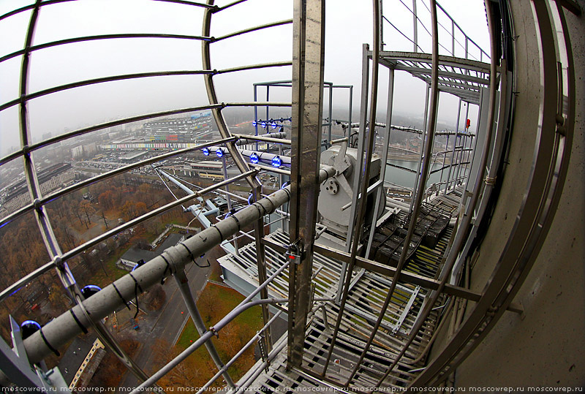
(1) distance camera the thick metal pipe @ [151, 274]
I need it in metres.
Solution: 1.57 meters
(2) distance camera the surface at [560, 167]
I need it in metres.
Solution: 1.44 meters
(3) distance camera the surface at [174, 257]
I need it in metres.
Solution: 1.62 meters
